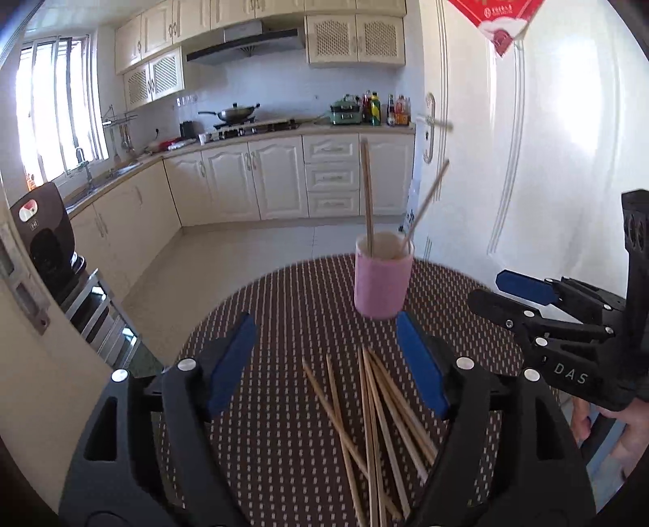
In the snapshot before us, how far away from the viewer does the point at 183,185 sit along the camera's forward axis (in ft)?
5.76

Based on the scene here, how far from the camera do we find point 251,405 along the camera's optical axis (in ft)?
0.80

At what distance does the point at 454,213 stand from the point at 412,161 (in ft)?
3.70

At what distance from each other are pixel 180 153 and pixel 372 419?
204.1 cm

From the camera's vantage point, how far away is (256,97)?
178.8 centimetres

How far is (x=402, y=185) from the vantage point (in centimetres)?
176.1

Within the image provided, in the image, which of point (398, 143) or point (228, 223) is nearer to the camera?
point (398, 143)

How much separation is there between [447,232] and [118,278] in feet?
5.74

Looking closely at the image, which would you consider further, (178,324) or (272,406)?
(178,324)

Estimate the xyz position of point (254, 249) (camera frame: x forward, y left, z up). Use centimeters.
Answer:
(169.8, 49.7, -0.1)

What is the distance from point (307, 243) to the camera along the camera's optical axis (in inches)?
68.47

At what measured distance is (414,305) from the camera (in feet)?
1.20

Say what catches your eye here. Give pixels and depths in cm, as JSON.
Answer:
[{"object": "pink cup", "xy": [382, 280], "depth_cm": 30.9}, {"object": "dotted table mat", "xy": [284, 308], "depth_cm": 37.7}]

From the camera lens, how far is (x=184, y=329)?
1.12 meters

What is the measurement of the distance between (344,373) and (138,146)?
2689 mm

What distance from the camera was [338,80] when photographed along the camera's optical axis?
5.618ft

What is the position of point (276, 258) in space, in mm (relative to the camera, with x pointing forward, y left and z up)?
(1615, 326, -54)
